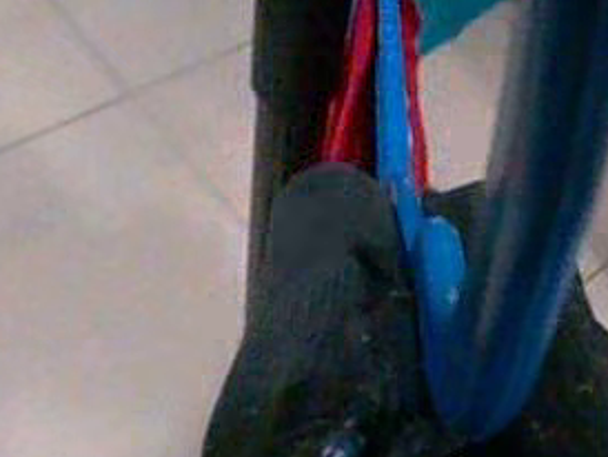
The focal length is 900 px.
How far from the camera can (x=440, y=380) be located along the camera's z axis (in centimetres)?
6.1

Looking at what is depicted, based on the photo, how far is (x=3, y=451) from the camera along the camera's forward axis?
864mm

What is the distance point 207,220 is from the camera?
100.4 cm

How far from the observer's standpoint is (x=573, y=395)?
62 millimetres

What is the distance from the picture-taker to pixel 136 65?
112.0 cm

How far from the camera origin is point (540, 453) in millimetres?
60

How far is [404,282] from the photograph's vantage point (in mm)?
69

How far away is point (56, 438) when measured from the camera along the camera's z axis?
872 millimetres

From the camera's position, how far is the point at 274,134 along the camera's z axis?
0.256 meters
